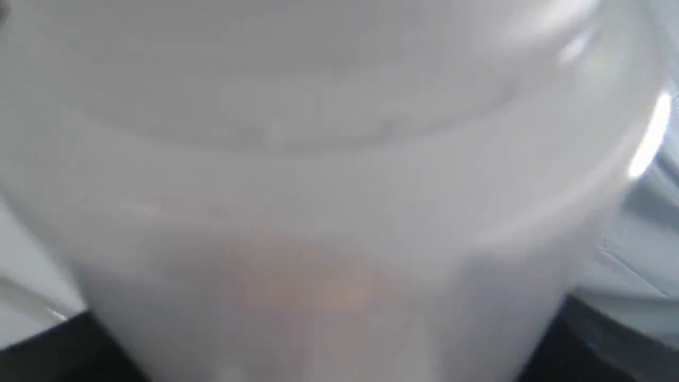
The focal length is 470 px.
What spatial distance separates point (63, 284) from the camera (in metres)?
0.33

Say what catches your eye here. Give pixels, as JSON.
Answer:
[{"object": "bottle", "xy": [328, 212]}]

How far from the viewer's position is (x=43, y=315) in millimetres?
306
